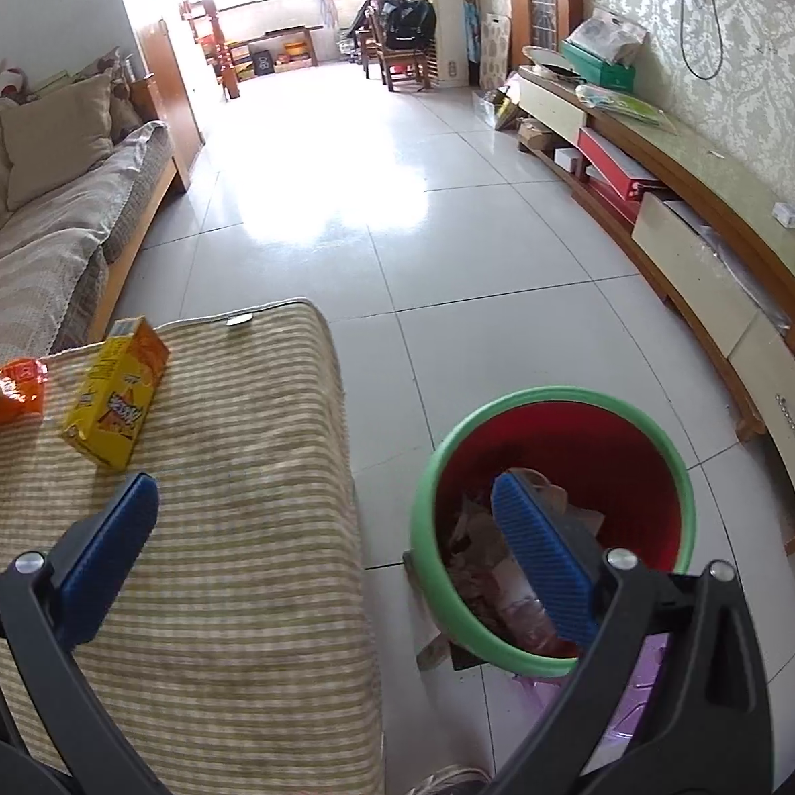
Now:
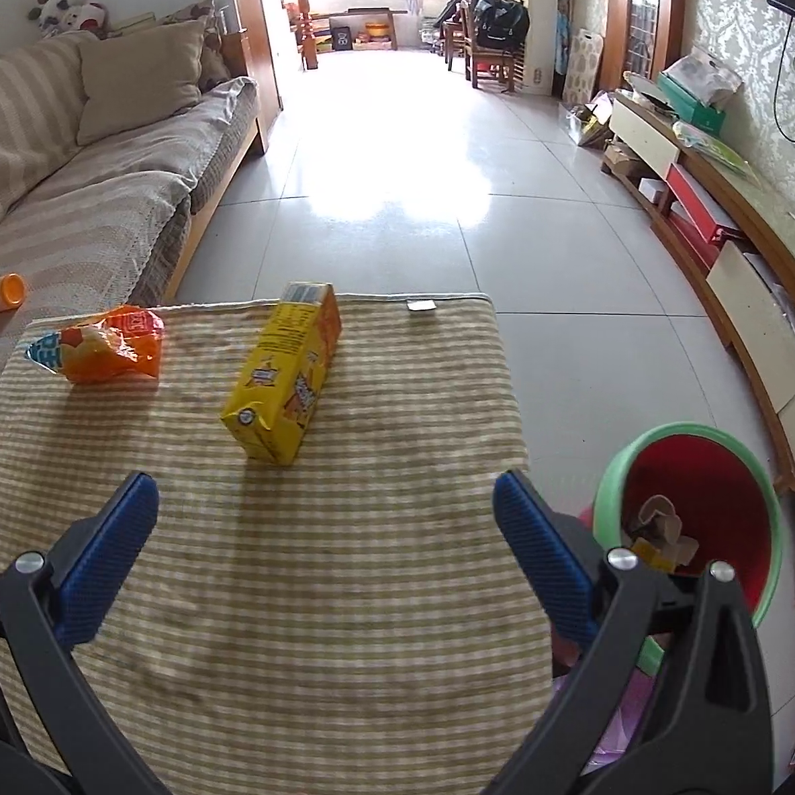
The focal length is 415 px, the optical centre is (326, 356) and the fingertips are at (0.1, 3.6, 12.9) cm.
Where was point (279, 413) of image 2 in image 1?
[94, 426]
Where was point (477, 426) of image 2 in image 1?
[272, 421]
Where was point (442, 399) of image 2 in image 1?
[244, 400]
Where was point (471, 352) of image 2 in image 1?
[276, 355]
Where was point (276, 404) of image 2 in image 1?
[91, 419]
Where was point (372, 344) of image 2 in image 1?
[195, 360]
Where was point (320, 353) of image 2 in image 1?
[143, 375]
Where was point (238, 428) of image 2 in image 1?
[71, 442]
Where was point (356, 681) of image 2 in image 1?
[167, 648]
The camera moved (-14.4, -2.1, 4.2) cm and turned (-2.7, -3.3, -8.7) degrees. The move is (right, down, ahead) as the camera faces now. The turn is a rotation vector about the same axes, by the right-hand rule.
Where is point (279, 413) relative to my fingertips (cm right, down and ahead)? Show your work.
In image 1: (94, 426)
Lens distortion: too large to triangulate
Estimated depth ~ 26.0 cm
Right of the camera = (x - centre x) * depth / focal length = (279 - 326) * 26.0 / 415 = -2.9 cm
Down from the camera = (y - centre y) * depth / focal length = (413 - 356) * 26.0 / 415 = 3.6 cm
Offset = (right, down, depth) - fingertips = (-2.9, 3.6, 26.0) - (0.1, 3.6, 12.9) = (-3.0, 0.0, 13.1) cm
Between the fingers? no
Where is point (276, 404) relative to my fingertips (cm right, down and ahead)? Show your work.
In image 1: (91, 419)
Lens distortion: too large to triangulate
Estimated depth ~ 25.9 cm
Right of the camera = (x - centre x) * depth / focal length = (276 - 326) * 25.9 / 415 = -3.1 cm
Down from the camera = (y - centre y) * depth / focal length = (404 - 356) * 25.9 / 415 = 3.0 cm
Offset = (right, down, depth) - fingertips = (-3.1, 3.0, 25.9) - (0.1, 3.6, 12.9) = (-3.2, -0.6, 13.0) cm
Between the fingers? no
